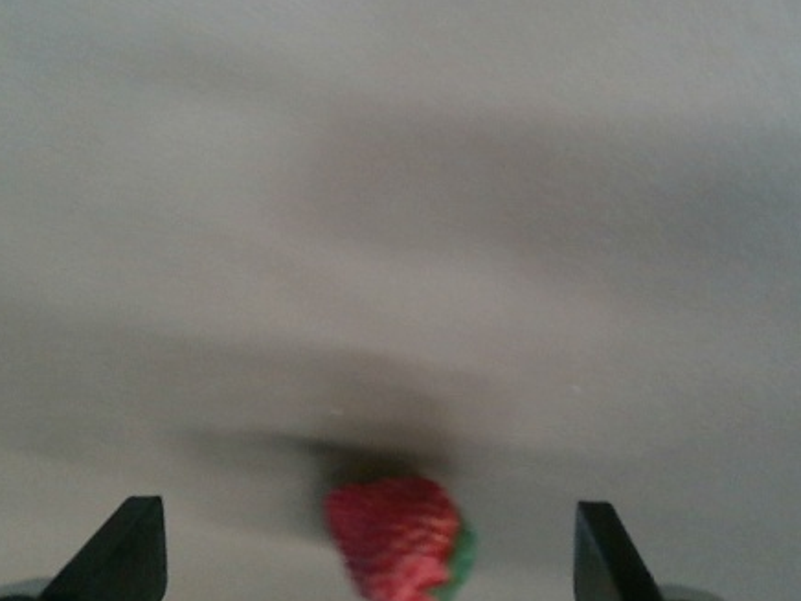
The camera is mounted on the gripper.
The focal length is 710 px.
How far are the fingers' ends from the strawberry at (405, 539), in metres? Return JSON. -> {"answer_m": 0.011}
